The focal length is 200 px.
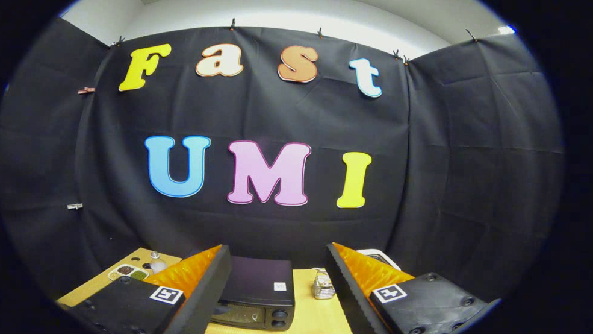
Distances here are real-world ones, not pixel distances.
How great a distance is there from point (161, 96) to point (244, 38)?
1.688 feet

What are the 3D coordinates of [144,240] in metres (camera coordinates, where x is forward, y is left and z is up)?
(0.711, 0.758, -0.437)

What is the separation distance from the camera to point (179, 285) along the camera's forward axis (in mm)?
72

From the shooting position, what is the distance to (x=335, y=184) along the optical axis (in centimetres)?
89.2

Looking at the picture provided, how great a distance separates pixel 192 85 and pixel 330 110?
64.9 centimetres

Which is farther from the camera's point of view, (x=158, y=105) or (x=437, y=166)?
(x=437, y=166)

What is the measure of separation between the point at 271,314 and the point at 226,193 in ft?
2.005

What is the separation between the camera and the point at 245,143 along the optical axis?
2.630 ft

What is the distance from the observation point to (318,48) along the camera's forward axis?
0.834 metres

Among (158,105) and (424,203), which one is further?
(424,203)

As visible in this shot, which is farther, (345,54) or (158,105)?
(345,54)

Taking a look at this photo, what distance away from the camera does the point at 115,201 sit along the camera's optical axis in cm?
66.2

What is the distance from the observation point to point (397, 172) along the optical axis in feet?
3.184

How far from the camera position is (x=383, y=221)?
3.179ft

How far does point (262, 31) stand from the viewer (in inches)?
29.88

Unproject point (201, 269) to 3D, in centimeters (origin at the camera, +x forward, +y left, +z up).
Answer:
(9.6, 5.6, -7.3)

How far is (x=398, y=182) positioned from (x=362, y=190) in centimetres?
24.7

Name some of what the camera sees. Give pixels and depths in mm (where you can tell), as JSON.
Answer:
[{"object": "compartment tray", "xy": [128, 271]}, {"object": "little bottle", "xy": [156, 261], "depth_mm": 444}, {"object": "black toaster oven", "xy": [256, 295], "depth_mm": 349}]
